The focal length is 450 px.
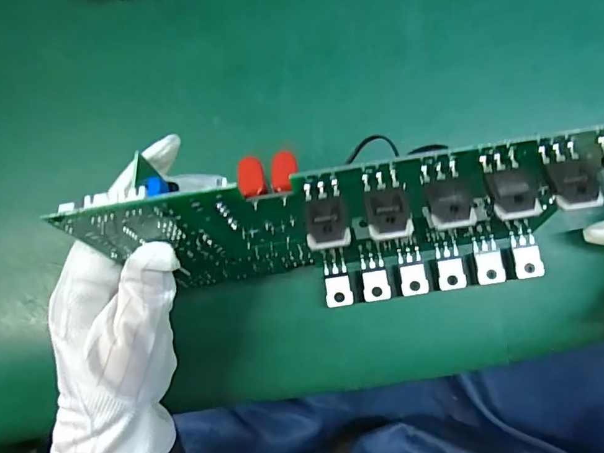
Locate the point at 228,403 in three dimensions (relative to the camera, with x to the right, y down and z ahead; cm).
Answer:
(-4.8, 11.5, 29.2)

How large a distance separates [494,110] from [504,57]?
0.037 meters

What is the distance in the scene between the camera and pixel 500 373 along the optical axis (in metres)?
0.345

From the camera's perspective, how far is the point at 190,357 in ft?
0.930

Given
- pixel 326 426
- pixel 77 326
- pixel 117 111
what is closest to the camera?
pixel 77 326

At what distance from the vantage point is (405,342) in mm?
274

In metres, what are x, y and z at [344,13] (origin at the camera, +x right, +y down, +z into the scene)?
(0.028, -0.142, 0.296)

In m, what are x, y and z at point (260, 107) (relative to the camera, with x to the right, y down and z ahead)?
(-0.027, -0.080, 0.298)

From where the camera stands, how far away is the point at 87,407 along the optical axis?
22.6 centimetres

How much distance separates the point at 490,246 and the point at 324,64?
6.26 inches

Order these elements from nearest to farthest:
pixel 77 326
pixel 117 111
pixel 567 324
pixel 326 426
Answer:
pixel 77 326 → pixel 567 324 → pixel 117 111 → pixel 326 426

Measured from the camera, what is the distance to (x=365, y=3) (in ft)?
0.964

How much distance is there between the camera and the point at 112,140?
0.297 metres

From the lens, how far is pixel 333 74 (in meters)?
0.297

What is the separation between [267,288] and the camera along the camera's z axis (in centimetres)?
28.4

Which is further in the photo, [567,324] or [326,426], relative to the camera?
[326,426]

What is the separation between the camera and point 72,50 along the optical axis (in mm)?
311

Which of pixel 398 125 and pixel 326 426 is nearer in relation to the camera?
pixel 398 125

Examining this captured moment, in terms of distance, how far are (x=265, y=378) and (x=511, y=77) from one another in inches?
9.93

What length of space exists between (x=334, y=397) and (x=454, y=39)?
29.5cm

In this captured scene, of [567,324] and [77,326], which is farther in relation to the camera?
[567,324]

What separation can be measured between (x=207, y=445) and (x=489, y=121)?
34.4cm

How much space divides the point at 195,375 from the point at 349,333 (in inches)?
3.95
